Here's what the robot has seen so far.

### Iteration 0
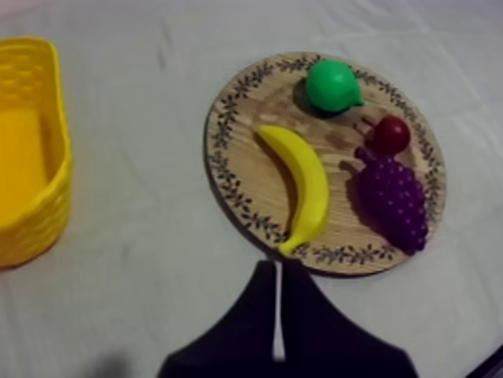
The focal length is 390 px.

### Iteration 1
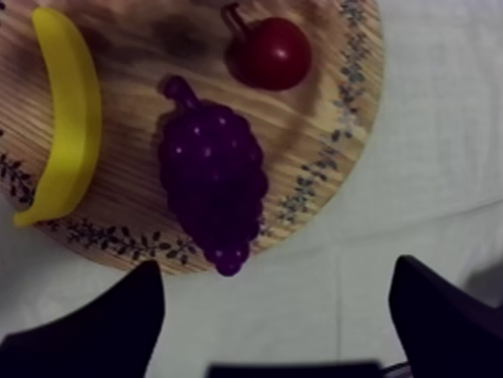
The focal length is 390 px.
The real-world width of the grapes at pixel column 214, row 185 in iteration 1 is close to 67 mm.
